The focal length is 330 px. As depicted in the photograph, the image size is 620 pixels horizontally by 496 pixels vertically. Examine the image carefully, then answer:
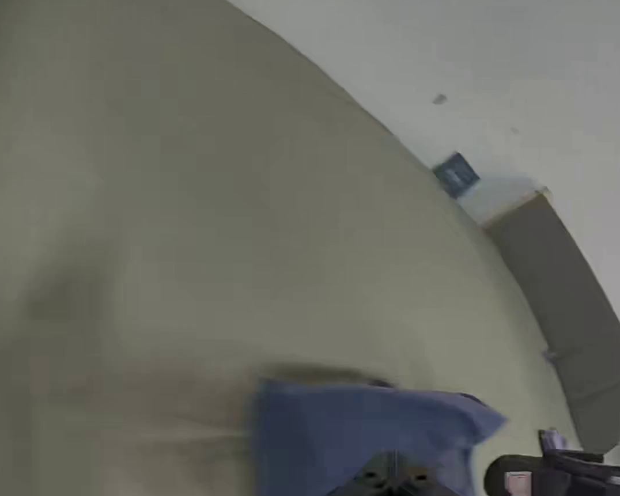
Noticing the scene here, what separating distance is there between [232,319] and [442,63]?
96.1 cm

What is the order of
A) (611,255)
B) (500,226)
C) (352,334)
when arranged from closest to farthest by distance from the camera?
(352,334) → (500,226) → (611,255)

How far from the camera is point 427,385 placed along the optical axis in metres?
0.302

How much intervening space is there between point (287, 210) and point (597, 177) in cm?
155.5

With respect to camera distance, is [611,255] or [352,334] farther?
[611,255]

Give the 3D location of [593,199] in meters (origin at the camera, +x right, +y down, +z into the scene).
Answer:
(1.355, -0.330, 1.197)

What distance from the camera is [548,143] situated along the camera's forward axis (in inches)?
39.73

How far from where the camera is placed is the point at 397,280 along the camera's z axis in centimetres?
39.3

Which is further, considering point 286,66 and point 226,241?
point 286,66

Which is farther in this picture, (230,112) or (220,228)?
(230,112)

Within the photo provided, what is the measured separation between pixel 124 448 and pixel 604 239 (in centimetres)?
223.5

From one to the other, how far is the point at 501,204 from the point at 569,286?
20.07 inches

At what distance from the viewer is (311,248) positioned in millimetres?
305

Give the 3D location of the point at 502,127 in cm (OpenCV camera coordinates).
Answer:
(63.6, -46.3, 98.2)

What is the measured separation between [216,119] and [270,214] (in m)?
0.123

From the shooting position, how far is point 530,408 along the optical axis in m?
0.503

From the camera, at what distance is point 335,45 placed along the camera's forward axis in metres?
0.804

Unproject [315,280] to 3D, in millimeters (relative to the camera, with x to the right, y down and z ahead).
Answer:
(5, 27, 282)

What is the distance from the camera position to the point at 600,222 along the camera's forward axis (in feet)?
4.295

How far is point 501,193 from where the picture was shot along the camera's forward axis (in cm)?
121.1

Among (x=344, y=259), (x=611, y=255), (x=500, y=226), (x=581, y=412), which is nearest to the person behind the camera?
(x=344, y=259)

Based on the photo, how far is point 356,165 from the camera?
0.531m

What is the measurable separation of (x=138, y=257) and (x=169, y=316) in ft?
0.132
